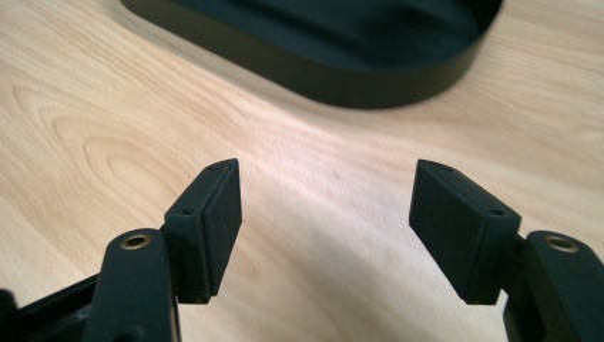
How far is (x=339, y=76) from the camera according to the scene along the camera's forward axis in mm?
156

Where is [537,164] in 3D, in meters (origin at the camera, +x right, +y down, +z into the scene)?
(0.118, -0.003, 0.154)

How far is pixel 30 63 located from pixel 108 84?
0.216 ft

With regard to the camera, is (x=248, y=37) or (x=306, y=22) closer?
(x=248, y=37)

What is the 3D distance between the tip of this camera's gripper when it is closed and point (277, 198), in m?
0.044

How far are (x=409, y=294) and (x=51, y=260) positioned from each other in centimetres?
16.0

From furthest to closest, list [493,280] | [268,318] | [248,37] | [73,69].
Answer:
[73,69]
[248,37]
[268,318]
[493,280]

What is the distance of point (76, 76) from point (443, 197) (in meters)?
0.229

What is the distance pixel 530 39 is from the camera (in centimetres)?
19.9

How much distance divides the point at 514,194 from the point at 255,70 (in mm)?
154

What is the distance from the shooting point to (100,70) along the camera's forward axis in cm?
20.2

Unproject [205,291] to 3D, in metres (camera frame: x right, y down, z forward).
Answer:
(-0.022, 0.028, 0.072)

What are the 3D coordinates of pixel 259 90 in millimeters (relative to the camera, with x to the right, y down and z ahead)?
(-25, -48, 186)

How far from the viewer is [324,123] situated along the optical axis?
0.172m

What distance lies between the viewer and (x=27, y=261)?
14.1cm

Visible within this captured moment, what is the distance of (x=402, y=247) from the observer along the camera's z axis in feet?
0.449

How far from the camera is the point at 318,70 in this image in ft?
0.516

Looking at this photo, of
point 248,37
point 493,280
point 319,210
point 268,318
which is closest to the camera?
point 493,280

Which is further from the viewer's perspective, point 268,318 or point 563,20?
point 563,20

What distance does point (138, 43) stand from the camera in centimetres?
21.4

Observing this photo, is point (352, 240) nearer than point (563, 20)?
Yes

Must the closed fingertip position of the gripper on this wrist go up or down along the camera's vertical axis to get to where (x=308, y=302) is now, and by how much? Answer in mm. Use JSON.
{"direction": "down", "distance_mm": 48}

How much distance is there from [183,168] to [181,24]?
4.04 inches

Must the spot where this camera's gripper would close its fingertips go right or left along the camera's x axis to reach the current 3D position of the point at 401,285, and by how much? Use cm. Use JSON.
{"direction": "right", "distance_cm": 3.3}

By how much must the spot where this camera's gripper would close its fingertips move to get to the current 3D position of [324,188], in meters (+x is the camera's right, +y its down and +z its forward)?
(0.002, 0.002, 0.040)

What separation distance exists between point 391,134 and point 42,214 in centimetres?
18.2

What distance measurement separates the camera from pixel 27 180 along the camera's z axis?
163 mm
